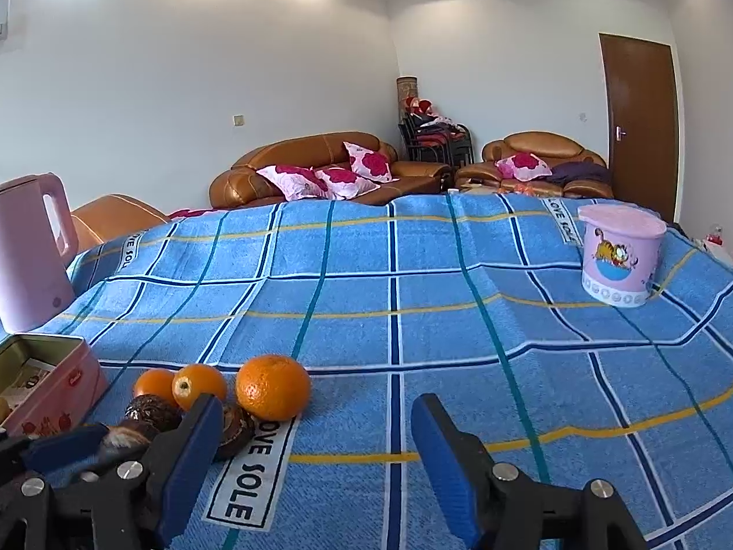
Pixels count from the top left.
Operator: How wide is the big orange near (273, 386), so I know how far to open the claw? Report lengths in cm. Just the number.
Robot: 4.6
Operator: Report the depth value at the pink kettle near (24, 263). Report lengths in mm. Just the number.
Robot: 375
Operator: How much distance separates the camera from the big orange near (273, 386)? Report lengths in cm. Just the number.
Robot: 20.5
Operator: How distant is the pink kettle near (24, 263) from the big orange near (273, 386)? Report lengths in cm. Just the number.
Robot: 43.1
